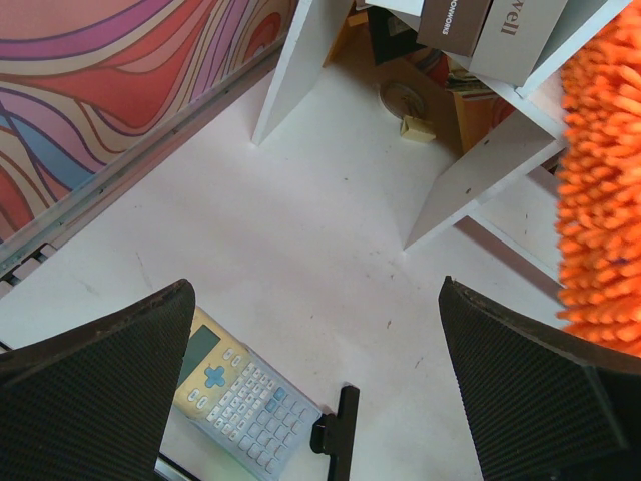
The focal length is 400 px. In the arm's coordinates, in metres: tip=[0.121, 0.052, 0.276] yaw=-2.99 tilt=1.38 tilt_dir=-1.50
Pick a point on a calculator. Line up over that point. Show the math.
Calculator: at (232, 395)
Where the gripper would land: (216, 380)
Error right in the image ≈ 0.016 m
Error up in the image ≈ -0.012 m
Image right, in the arm's axes = (cos(yaw), sin(yaw)) = (cos(-2.99), sin(-2.99)) = (-0.989, -0.151)
Image up, in the arm's axes = (-sin(yaw), cos(yaw)) = (0.151, -0.989)
Move = error right × image right + error up × image up = 0.016 × (-0.989, -0.151) + (-0.012) × (0.151, -0.989) = (-0.018, 0.009) m
New position = tip + move = (0.121, 0.052) + (-0.018, 0.009) = (0.103, 0.061) m
Distance to move = √((-0.018)² + 0.009²) = 0.02012 m
Already lined up (within 0.02 m)? 0.02012 ≥ 0.02, so no
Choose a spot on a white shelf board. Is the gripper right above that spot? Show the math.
White shelf board: at (519, 215)
Where the gripper would land: (216, 380)
Error right in the image ≈ 0.304 m
Error up in the image ≈ 0.180 m
Image right, in the arm's axes = (cos(yaw), sin(yaw)) = (cos(-2.99), sin(-2.99)) = (-0.989, -0.151)
Image up, in the arm's axes = (-sin(yaw), cos(yaw)) = (0.151, -0.989)
Move = error right × image right + error up × image up = 0.304 × (-0.989, -0.151) + 0.180 × (0.151, -0.989) = (-0.273, -0.224) m
New position = tip + move = (0.121, 0.052) + (-0.273, -0.224) = (-0.152, -0.172) m
Distance to move = √((-0.273)² + (-0.224)²) = 0.353 m
Lined up (within 0.02 m)? 0.353 ≥ 0.02, so no
